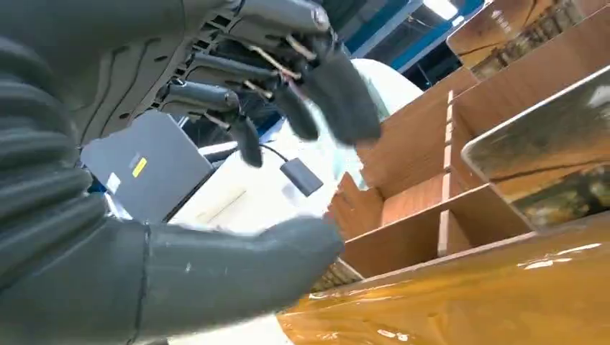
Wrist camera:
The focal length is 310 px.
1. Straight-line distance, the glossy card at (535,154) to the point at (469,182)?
Around 8.5 cm.
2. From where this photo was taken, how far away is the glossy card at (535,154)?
The camera is 7.0 cm from the glossy card at (535,154).
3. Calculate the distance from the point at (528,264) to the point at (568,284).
Just about 1.0 cm.
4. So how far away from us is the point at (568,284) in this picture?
Roughly 8.1 cm.
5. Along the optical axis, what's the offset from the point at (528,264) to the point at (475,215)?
Depth difference is 3.8 cm.
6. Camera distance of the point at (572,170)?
About 7.1 cm from the camera.
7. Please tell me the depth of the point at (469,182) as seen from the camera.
15.1 cm or so.
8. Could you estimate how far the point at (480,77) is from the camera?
Close to 18.2 cm.
